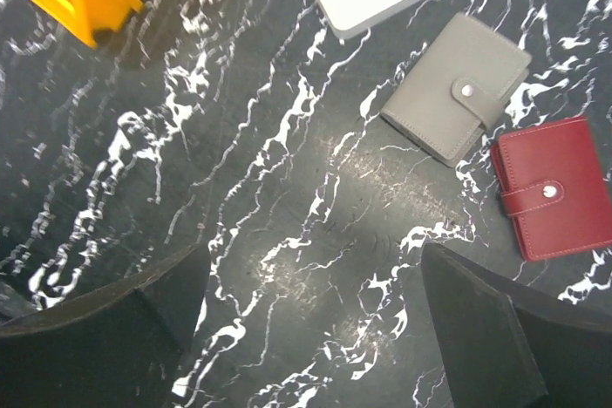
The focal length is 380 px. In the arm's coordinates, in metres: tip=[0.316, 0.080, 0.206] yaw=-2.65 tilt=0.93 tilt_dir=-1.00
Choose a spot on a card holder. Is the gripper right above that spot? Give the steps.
Card holder: pixel (445, 105)
Where the gripper would land: (338, 234)
Offset right in the picture ≈ 0.090 m
Offset up in the picture ≈ 0.105 m
Picture right, in the arm's axes = (cos(yaw), sin(yaw)) = (cos(-2.65), sin(-2.65)) = (-0.882, -0.472)
Picture up, in the arm's axes = (-sin(yaw), cos(yaw)) = (0.472, -0.882)
Move = offset right * picture right + offset up * picture up = 0.090 * (-0.882, -0.472) + 0.105 * (0.472, -0.882) = (-0.030, -0.135) m
Goal = tip + move = (0.316, 0.080) + (-0.030, -0.135) = (0.286, -0.055) m
Length of the move = sqrt((-0.030)^2 + (-0.135)^2) = 0.138 m
Lined up (within 0.02 m)? 0.138 >= 0.02, so no
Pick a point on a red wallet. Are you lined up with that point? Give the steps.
Red wallet: pixel (556, 200)
Where the gripper would land: (338, 234)
Offset right in the picture ≈ 0.173 m
Offset up in the picture ≈ 0.025 m
Picture right, in the arm's axes = (cos(yaw), sin(yaw)) = (cos(-2.65), sin(-2.65)) = (-0.882, -0.472)
Picture up, in the arm's axes = (-sin(yaw), cos(yaw)) = (0.472, -0.882)
Move = offset right * picture right + offset up * picture up = 0.173 * (-0.882, -0.472) + 0.025 * (0.472, -0.882) = (-0.141, -0.104) m
Goal = tip + move = (0.316, 0.080) + (-0.141, -0.104) = (0.175, -0.024) m
Length of the move = sqrt((-0.141)^2 + (-0.104)^2) = 0.175 m
Lined up (within 0.02 m)? 0.175 >= 0.02, so no
